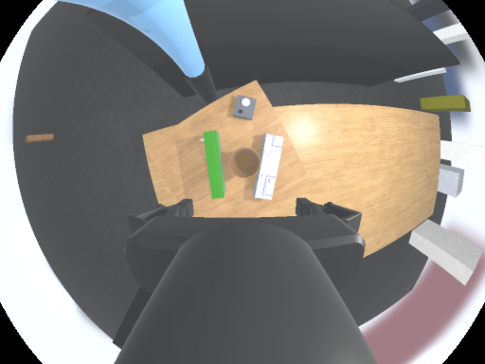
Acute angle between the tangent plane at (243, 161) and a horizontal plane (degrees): 1
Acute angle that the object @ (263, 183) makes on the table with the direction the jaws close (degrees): 80
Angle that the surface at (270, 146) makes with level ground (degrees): 1
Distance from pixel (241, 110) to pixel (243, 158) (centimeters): 16
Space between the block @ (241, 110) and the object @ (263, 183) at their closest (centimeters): 6
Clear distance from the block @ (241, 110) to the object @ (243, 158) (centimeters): 10
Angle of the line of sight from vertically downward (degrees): 13
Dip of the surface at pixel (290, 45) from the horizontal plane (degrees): 90
